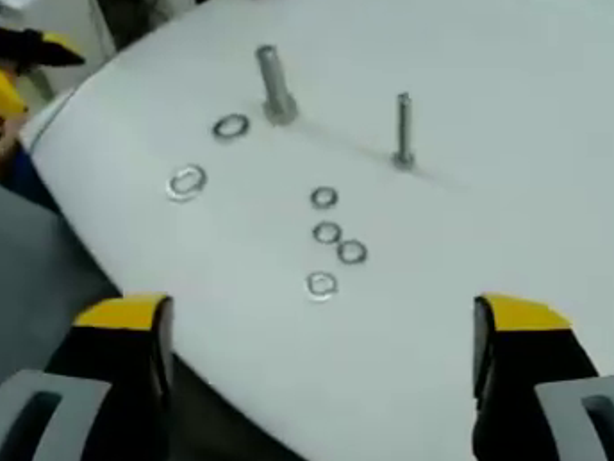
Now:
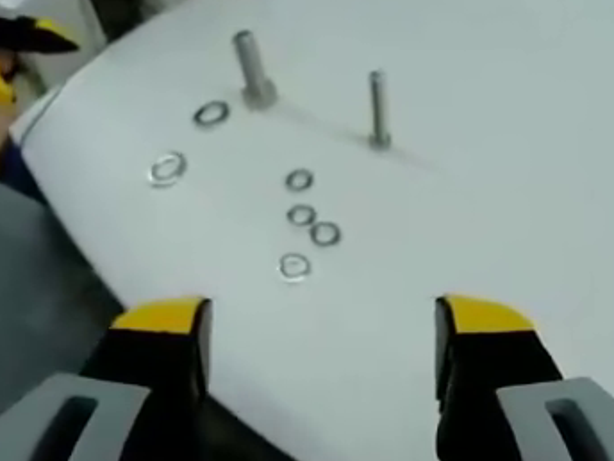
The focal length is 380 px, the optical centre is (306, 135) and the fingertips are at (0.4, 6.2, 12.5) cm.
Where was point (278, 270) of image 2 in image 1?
[305, 288]
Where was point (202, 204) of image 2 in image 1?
[224, 220]
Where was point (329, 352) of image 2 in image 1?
[357, 369]
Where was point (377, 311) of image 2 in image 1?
[404, 328]
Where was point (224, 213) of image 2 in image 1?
[247, 229]
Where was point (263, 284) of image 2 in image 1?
[289, 303]
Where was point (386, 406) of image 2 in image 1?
[414, 418]
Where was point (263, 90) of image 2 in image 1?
[284, 105]
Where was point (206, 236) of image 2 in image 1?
[229, 253]
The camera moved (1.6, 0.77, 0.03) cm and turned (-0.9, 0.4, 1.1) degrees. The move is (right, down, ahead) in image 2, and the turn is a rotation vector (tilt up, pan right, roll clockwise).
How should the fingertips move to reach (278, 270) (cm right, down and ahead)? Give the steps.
Same point in image 1: (305, 288)
Lens distortion: too large to triangulate
Estimated depth ≈ 21.4 cm
Right of the camera ≈ -1.7 cm
Down from the camera ≈ 8.0 cm
From the fingertips = (right, down, depth) - fingertips = (-1.7, 8.0, 21.4) - (0.4, 6.2, 12.5) = (-2.1, 1.8, 8.9) cm
Between the fingers? no
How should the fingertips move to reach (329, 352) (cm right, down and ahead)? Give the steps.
Same point in image 1: (357, 369)
Lens distortion: too large to triangulate
Estimated depth ≈ 17.2 cm
Right of the camera ≈ 1.2 cm
Down from the camera ≈ 11.2 cm
From the fingertips = (right, down, depth) - fingertips = (1.2, 11.2, 17.2) - (0.4, 6.2, 12.5) = (0.8, 5.0, 4.7) cm
Between the fingers? no
